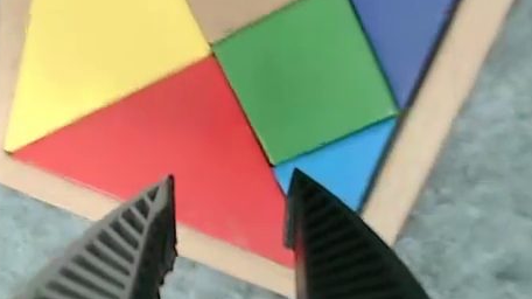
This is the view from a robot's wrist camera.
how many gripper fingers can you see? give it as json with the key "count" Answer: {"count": 2}
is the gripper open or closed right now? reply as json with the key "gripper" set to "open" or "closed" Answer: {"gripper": "open"}
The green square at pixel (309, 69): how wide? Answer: Roughly 1.5 in.
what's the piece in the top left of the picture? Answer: a yellow puzzle piece
